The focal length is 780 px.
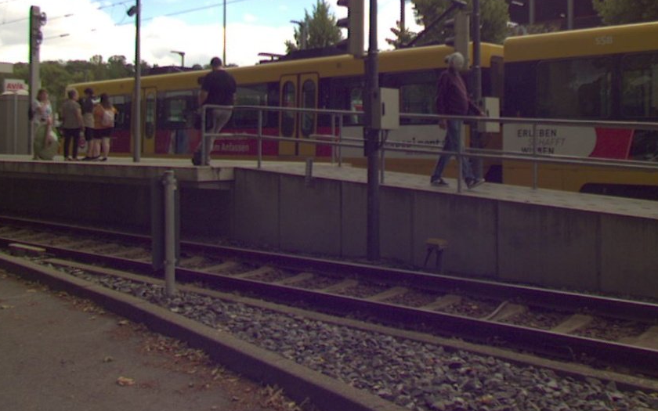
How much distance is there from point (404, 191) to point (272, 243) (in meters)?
2.49

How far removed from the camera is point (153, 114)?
79.4 ft

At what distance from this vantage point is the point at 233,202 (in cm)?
1197

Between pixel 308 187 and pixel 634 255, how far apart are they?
178 inches

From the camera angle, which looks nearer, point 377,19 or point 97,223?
point 377,19

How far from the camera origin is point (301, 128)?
19.5 metres

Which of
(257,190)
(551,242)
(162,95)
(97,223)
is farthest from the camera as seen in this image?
(162,95)

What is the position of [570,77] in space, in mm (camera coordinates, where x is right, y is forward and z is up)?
(5128, 16304, 2646)

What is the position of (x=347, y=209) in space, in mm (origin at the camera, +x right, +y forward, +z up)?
(244, 10329, -41)

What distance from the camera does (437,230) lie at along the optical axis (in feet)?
30.9

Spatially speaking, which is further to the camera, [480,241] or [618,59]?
[618,59]

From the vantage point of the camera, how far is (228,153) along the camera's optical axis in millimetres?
21576

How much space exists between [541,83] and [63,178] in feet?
29.8

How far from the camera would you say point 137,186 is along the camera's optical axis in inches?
492

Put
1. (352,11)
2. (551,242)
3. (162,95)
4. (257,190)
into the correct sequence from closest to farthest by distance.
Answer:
(551,242) < (352,11) < (257,190) < (162,95)

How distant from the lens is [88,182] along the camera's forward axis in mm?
13546

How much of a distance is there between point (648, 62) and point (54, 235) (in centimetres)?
1169

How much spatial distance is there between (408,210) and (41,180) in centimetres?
801

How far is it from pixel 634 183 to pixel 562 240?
5979 mm

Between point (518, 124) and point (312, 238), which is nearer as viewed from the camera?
point (518, 124)

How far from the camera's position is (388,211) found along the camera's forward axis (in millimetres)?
9901

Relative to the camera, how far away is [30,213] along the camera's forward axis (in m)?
16.1

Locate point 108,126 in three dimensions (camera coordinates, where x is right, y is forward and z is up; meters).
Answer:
(-4.49, 15.93, 1.57)
